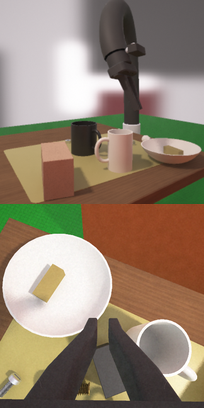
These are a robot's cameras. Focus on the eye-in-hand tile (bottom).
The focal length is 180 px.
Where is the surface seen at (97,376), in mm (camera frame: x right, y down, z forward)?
(-7, 116, 288)

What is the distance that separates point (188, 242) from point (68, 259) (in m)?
0.567

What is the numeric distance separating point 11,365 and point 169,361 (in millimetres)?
243

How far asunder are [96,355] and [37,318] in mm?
118

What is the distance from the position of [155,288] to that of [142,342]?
10.3 centimetres

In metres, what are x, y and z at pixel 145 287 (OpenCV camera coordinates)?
(0.080, -0.033, 0.323)

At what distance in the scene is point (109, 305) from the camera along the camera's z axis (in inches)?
12.27

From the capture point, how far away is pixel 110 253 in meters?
0.992

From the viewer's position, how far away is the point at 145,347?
0.298 meters

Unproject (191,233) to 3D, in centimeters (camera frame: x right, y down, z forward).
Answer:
(32.5, -26.2, 63.4)

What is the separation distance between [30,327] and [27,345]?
0.048m

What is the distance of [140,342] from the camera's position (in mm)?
299

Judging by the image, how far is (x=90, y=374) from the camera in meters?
0.288

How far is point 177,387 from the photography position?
0.292m

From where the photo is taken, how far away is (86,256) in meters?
0.302

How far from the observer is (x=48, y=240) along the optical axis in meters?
0.292

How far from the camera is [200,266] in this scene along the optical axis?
796 millimetres
